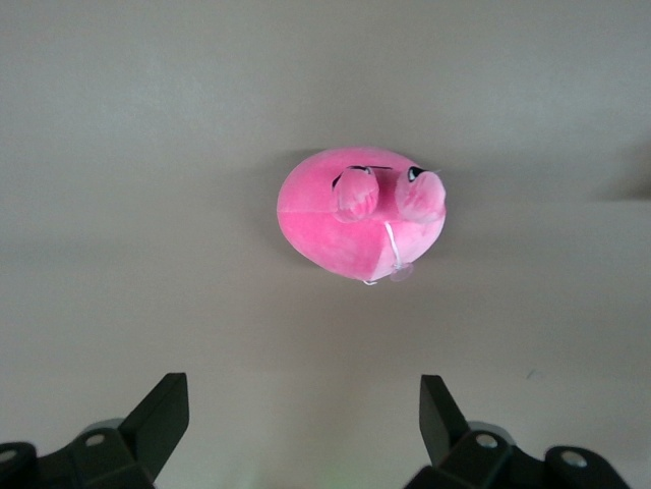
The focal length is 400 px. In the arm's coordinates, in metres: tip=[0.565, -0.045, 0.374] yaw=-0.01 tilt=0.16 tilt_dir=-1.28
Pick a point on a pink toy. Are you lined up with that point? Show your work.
Pink toy: at (362, 211)
Going straight down, the gripper lands at: (306, 245)
Gap right in the picture ≈ 0.050 m
Gap up in the picture ≈ 0.049 m
Picture right, in the arm's axes = (cos(yaw), sin(yaw)) = (cos(-0.01), sin(-0.01)) = (1.000, -0.010)
Picture up, in the arm's axes = (-sin(yaw), cos(yaw)) = (0.010, 1.000)
Move = gap right × picture right + gap up × picture up = 0.050 × (1.000, -0.010) + 0.049 × (0.010, 1.000) = (0.050, 0.049) m
Target = tip + move = (0.565, -0.045) + (0.050, 0.049) = (0.615, 0.004) m
Length of the move = √(0.050² + 0.049²) = 0.070 m
Lined up (within 0.02 m)? 0.070 ≥ 0.02, so no
